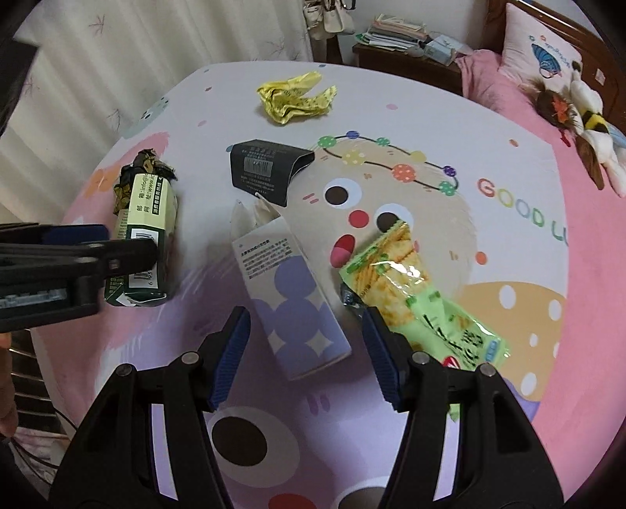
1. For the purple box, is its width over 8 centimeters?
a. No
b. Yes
a.
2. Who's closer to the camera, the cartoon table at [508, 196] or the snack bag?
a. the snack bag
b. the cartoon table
a.
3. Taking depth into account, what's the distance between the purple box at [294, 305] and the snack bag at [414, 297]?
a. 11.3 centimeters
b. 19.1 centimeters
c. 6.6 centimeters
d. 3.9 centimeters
c.
